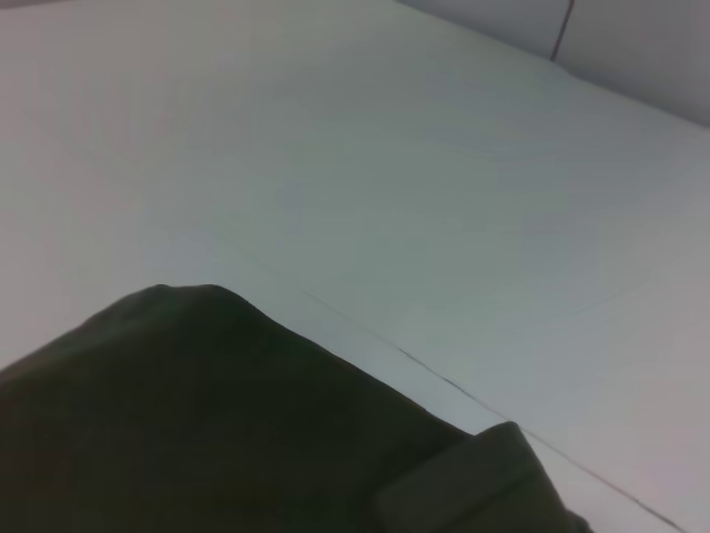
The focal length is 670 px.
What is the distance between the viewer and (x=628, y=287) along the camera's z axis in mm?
462

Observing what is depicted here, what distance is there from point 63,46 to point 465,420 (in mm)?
519

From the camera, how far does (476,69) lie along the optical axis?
784mm

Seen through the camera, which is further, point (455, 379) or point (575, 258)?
point (575, 258)

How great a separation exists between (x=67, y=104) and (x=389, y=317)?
32.6 centimetres

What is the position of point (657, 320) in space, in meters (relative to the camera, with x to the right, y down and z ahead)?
(0.190, 0.033, 0.436)

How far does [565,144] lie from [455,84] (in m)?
0.148

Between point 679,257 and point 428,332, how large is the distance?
0.789 feet

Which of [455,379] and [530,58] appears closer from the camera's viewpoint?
[455,379]

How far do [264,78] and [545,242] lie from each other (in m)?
0.321

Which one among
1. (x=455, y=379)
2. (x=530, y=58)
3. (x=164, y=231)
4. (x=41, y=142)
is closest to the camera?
(x=455, y=379)

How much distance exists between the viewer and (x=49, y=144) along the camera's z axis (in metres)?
0.477

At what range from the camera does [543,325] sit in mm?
409

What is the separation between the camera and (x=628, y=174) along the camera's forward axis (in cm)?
61.6

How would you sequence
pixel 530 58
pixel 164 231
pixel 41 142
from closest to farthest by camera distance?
1. pixel 164 231
2. pixel 41 142
3. pixel 530 58

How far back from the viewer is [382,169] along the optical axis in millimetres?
539

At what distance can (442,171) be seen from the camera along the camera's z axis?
1.819ft

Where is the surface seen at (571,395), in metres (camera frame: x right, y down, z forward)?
(0.113, 0.068, 0.363)

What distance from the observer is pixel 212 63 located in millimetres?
655

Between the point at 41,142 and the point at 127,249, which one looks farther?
the point at 41,142

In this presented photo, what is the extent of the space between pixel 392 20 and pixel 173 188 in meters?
0.535

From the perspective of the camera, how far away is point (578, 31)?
82.4cm

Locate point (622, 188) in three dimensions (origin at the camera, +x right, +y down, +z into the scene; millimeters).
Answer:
(228, -71, 591)
